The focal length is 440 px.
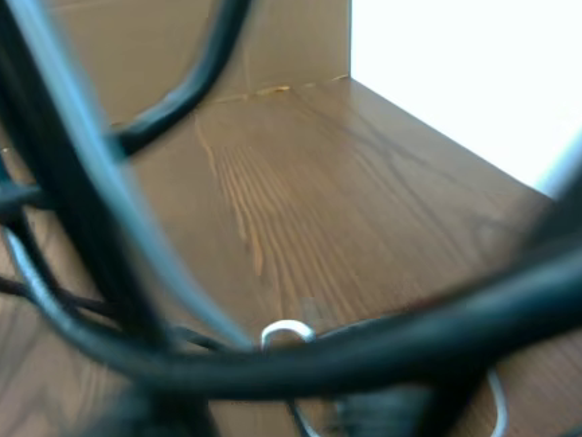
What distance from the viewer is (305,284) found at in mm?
438

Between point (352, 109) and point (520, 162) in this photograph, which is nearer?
point (520, 162)

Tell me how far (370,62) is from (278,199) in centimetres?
41.8

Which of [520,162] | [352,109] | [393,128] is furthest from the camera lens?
[352,109]

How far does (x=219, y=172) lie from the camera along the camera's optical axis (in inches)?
25.01

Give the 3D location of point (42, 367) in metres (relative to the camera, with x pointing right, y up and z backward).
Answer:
(-0.223, -0.134, -0.369)

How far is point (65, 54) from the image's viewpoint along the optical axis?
73.2 cm

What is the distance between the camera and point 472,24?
1.887ft

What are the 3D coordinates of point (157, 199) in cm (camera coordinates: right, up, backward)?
(-18.4, 2.6, -58.7)

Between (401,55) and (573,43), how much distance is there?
0.314m

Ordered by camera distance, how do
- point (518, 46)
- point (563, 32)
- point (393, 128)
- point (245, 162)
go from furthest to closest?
point (393, 128)
point (245, 162)
point (518, 46)
point (563, 32)

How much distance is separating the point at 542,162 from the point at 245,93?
549mm

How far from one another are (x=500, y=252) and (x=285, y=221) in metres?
0.230

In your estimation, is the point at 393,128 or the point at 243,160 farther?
the point at 393,128

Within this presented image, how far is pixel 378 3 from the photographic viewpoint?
76.4 centimetres

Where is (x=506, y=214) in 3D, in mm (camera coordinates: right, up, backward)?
(239, 5, -512)

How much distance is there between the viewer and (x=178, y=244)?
0.503 meters

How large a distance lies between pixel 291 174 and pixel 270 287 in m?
0.222

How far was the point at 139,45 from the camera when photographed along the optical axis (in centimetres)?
76.2

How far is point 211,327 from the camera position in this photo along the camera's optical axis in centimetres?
39.4

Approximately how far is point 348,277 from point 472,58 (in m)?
0.354

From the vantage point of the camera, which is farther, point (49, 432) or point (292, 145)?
point (292, 145)

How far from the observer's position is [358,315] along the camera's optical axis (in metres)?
0.405
